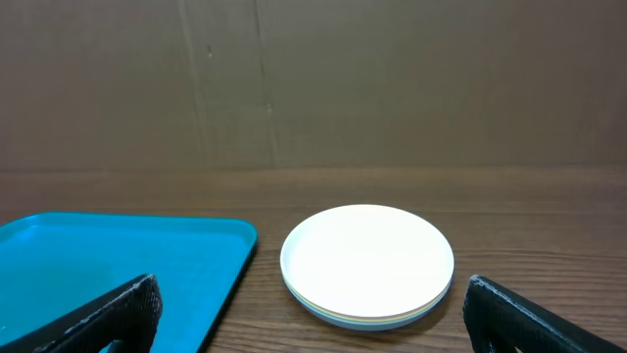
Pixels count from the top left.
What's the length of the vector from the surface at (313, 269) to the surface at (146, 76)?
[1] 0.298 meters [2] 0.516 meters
[2] 0.516 meters

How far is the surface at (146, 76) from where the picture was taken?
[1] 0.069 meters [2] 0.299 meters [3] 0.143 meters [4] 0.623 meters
[4] 0.623 meters

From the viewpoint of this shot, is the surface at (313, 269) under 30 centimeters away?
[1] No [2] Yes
[1] No

